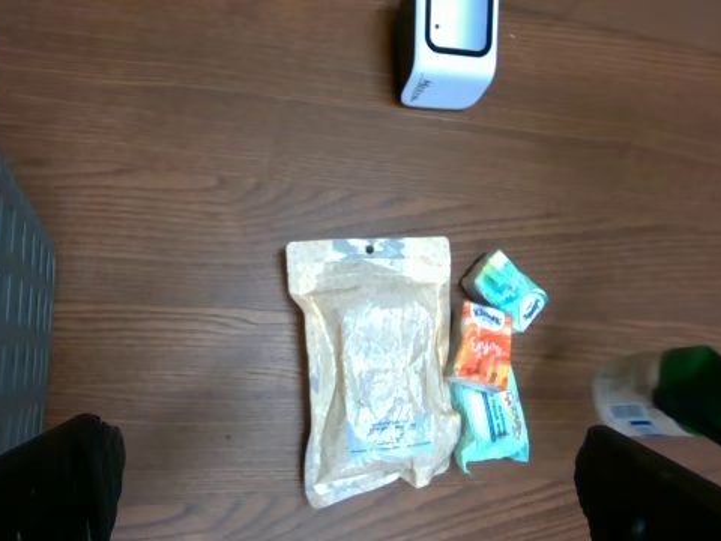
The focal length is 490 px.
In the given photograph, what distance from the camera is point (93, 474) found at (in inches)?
3.46

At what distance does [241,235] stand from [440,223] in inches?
8.06

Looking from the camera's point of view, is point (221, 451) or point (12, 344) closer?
point (12, 344)

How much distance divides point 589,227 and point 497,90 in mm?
189

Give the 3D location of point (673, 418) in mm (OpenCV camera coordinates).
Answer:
(229, 108, 361)

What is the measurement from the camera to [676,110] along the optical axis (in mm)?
643

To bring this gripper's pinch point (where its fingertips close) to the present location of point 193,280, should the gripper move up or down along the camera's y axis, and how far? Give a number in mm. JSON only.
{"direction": "up", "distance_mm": 25}

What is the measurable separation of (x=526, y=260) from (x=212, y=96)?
365 mm

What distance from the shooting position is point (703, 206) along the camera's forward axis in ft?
2.057

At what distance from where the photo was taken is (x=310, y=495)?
408 mm

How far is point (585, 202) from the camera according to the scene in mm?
572

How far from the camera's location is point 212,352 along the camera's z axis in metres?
0.422

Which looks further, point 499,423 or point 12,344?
point 499,423

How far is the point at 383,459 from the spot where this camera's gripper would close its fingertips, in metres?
0.348

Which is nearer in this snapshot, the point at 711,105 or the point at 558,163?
the point at 558,163

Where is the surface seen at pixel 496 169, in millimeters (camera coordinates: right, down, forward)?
(150, -112, 544)

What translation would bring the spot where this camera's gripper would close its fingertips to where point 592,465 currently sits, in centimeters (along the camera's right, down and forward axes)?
(4.7, 0.2, -0.3)

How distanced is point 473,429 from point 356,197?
24.7 cm

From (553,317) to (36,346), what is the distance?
1.561 feet

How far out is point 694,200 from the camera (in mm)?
625

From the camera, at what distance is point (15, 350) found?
268mm

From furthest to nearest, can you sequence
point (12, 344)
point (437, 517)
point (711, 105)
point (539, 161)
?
point (711, 105)
point (539, 161)
point (437, 517)
point (12, 344)

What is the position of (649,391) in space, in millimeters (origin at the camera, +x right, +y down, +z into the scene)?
(221, 93, 378)

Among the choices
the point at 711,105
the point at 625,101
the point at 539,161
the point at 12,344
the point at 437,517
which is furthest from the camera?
the point at 711,105

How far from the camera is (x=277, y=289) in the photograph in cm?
44.9

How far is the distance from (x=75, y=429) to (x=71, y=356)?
14.19 inches

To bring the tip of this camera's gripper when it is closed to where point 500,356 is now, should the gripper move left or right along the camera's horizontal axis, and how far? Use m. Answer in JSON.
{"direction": "right", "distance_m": 0.131}
